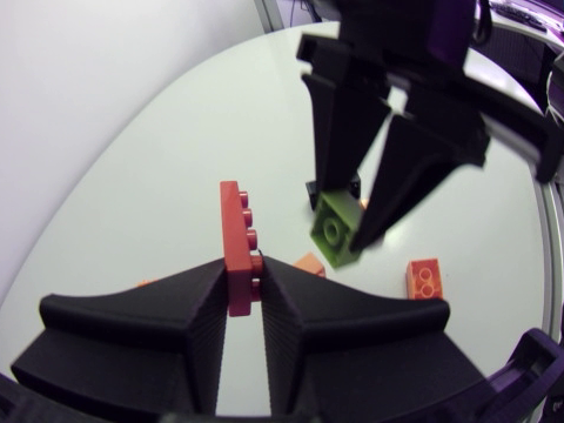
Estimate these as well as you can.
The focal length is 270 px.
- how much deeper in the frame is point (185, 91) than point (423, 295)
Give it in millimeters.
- I'd say 398 mm.
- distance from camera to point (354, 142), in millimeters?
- That's 139 mm.
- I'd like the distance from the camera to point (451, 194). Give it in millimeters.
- 287 mm from the camera.
